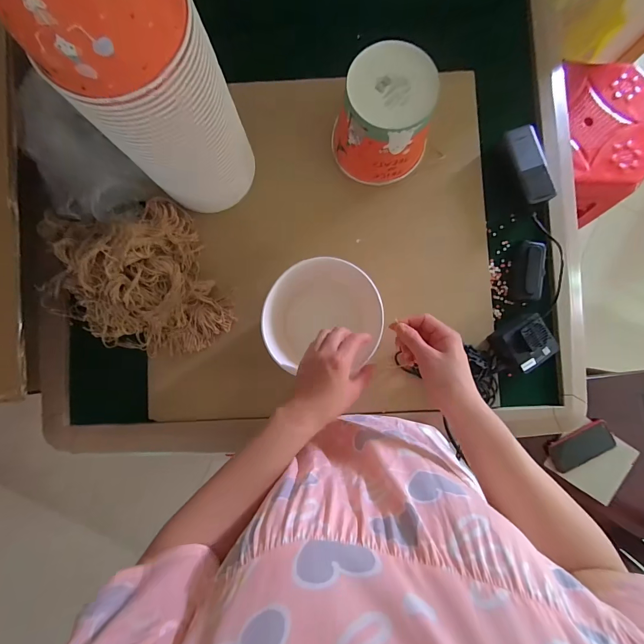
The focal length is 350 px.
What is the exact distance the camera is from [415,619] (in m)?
0.207

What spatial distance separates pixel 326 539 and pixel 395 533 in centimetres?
5.6

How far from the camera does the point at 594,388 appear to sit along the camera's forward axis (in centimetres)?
100.0

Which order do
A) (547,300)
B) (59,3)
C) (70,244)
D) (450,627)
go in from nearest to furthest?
(450,627) → (59,3) → (70,244) → (547,300)

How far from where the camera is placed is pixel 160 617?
0.248 m

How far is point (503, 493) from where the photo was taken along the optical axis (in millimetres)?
358

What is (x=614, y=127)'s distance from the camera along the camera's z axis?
808 mm

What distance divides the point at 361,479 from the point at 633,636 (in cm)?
20.8

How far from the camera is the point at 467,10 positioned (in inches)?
27.53

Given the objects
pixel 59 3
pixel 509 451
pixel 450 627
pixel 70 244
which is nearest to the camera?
pixel 450 627

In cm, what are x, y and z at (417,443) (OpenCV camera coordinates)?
(11.8, 15.0, 43.0)

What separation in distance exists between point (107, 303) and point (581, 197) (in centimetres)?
109.0

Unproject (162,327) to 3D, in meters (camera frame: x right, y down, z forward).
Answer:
(-0.264, 0.010, 0.575)

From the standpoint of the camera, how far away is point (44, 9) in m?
0.247

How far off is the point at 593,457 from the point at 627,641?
0.864m

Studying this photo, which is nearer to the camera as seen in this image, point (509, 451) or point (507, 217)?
point (509, 451)

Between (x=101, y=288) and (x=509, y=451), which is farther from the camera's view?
(x=101, y=288)

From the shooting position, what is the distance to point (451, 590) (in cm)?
22.5

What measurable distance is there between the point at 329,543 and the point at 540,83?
80.7 cm

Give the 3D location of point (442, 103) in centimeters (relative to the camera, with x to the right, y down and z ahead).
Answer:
(22.0, -39.8, 63.2)

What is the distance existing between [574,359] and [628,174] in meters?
0.530

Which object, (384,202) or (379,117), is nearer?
(379,117)

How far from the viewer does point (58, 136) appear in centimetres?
52.7
